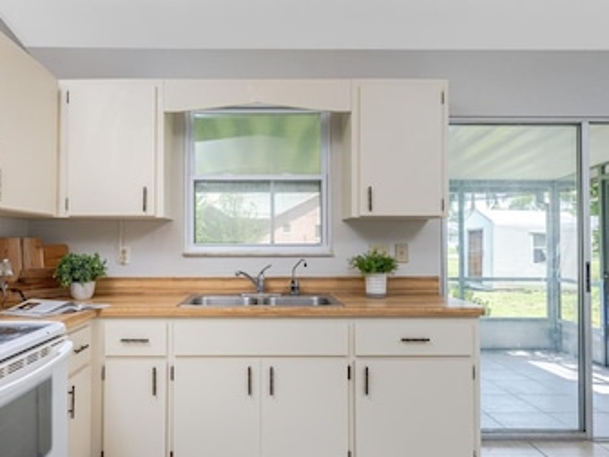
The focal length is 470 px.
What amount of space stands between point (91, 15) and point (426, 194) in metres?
2.17

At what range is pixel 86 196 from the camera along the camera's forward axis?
2511mm

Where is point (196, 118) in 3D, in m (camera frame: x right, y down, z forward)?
(-0.69, -0.68, 2.96)

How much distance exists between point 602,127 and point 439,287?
1.62 meters

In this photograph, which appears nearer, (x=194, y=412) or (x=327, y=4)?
(x=194, y=412)

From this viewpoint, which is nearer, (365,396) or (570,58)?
(365,396)

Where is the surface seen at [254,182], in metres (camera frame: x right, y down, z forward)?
(-0.33, -0.28, 3.00)

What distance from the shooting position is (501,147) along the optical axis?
3.26m

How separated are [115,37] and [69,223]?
116 cm

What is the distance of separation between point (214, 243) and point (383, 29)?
1.65 meters

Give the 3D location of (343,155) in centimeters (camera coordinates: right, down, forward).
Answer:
(22, -44, 299)

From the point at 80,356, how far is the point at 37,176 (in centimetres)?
94

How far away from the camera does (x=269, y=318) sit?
225 cm

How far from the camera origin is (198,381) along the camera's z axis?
2206mm

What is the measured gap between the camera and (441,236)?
303cm

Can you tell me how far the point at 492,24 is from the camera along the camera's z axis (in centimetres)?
300

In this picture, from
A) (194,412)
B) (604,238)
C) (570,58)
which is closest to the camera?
(194,412)

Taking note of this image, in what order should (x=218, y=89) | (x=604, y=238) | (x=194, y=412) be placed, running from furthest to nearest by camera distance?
(x=604, y=238)
(x=218, y=89)
(x=194, y=412)

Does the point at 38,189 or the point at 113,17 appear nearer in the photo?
the point at 38,189

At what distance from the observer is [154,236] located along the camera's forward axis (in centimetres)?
288

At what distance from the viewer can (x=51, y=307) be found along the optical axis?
2040 millimetres

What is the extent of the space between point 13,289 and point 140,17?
1690mm

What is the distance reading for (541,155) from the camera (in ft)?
10.8
